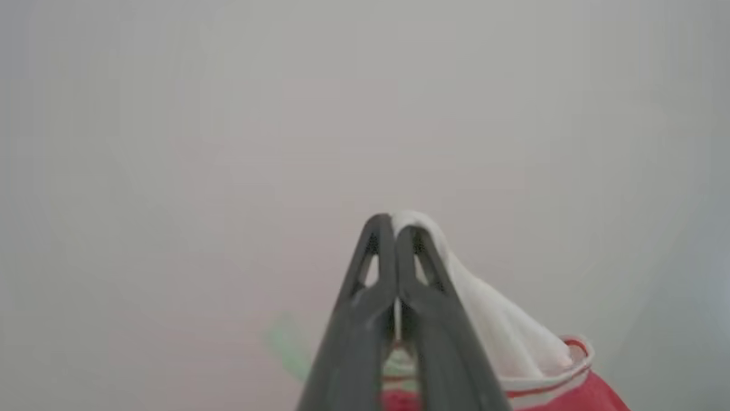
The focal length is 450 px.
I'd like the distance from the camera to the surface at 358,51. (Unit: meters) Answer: 0.309 meters
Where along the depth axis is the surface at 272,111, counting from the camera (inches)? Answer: 11.8 inches
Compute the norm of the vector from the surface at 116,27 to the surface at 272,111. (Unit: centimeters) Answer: 10.1 centimeters
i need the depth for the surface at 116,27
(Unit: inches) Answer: 9.9 inches
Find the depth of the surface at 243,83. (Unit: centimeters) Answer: 28.3 centimeters
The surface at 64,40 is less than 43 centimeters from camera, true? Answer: yes
